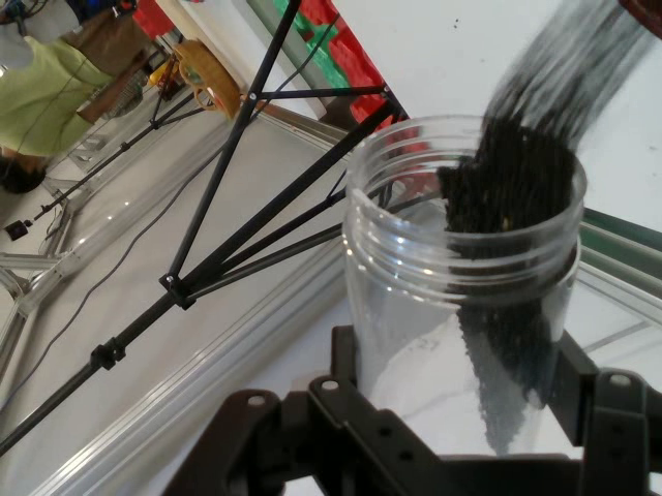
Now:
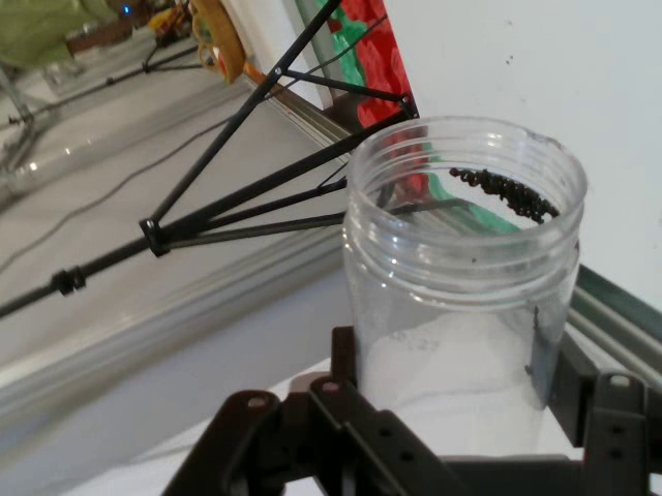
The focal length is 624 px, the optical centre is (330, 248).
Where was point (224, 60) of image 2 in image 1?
[219, 97]
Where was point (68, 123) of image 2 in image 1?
[100, 195]
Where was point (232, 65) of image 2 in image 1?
[228, 100]
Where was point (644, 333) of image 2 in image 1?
out of view
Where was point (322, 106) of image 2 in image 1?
[316, 117]
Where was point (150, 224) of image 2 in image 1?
[170, 279]
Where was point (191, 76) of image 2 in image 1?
[200, 120]
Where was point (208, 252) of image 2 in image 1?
[246, 287]
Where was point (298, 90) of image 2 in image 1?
[293, 107]
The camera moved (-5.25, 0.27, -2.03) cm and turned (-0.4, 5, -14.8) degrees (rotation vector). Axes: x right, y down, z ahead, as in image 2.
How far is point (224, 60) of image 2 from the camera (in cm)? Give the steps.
Same point in image 1: (219, 97)
Lens distortion: small
With the camera's turn undone = (219, 97) rotated by (0.4, -5, 14.8) degrees = (206, 59)
Shift in x = 206 - 224 = -18 px
Pixels from centre = 206 - 330 = -124 px
Depth = (focal length * move right - pixels from centre * move ahead) / shift = (624 * (-5.25) - (-124) * (-2.03)) / (-18) = (-3276 - 251.72) / (-18) = -3527.72 / (-18) = 196.0 cm
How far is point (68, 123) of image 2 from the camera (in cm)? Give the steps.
Same point in image 1: (100, 195)
Lens distortion: small
With the camera's turn undone = (100, 195) rotated by (0.4, -5, 14.8) degrees = (59, 122)
Shift in x = 59 - 68 = -9 px, too small to triangulate
Estimated depth: about 371.6 cm
